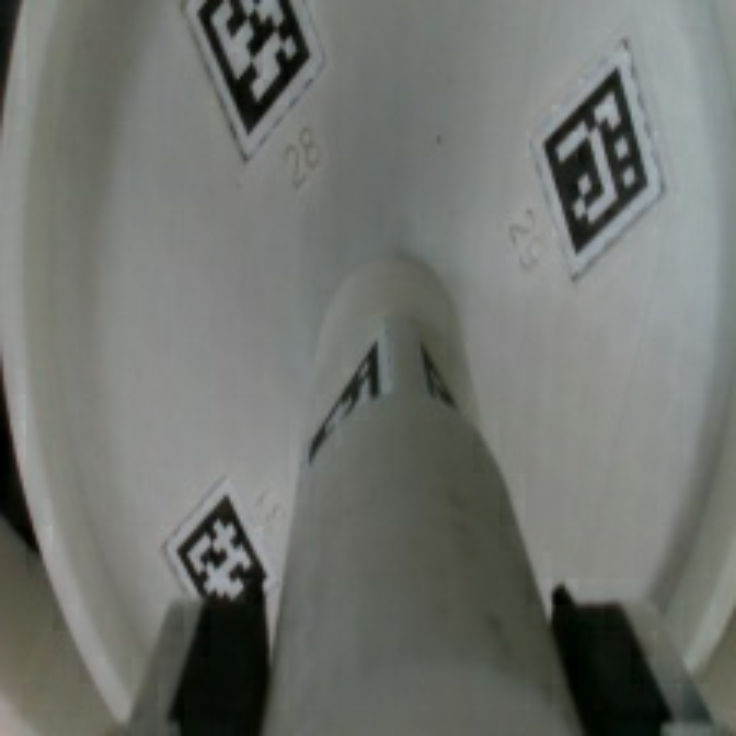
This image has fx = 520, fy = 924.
Operator: Judging by depth only, is point (x=451, y=520) nearer to the viewer than point (x=67, y=609)? (yes/no)
Robot: yes
Operator: Estimate the camera's range to point (x=619, y=165).
Robot: That's 13.7 cm.
Operator: If you measured straight from point (x=560, y=461) to point (x=619, y=165) with a ruler, what would you get?
Robot: Estimated: 5.0 cm.
